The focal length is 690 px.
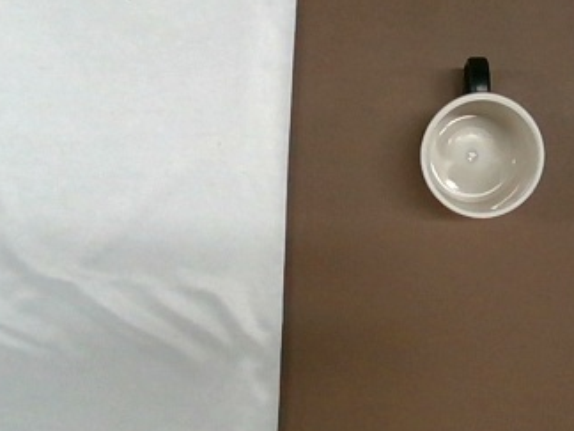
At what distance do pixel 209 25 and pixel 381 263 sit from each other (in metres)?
0.257

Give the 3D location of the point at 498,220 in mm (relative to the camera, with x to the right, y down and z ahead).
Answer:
(188, 5, 589)

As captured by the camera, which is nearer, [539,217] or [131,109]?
[539,217]

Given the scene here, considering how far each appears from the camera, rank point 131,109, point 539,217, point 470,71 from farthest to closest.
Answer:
point 131,109
point 539,217
point 470,71

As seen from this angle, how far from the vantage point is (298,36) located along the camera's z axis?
1.989 feet

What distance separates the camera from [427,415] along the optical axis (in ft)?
2.014

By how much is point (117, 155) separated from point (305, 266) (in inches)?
7.67

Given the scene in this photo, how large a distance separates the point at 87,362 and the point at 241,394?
0.478 ft

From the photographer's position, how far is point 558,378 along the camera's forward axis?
1.935 feet

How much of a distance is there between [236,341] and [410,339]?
15.8 cm

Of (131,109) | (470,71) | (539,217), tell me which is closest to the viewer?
(470,71)

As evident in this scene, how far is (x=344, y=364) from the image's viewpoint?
2.045 ft

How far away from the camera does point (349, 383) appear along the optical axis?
624 millimetres

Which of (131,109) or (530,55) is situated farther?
(131,109)

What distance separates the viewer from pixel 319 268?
2.034 feet

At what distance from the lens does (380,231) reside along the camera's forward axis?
0.608 meters

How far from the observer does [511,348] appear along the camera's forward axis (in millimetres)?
596

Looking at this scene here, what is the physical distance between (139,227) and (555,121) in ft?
1.257

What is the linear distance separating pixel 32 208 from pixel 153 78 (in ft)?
0.531

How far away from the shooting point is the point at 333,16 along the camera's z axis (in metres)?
0.599

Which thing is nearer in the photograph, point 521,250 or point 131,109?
point 521,250

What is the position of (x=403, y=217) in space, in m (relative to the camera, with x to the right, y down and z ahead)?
(0.104, 0.002, 0.604)

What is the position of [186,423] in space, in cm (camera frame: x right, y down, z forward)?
(-9.0, 19.2, 65.2)
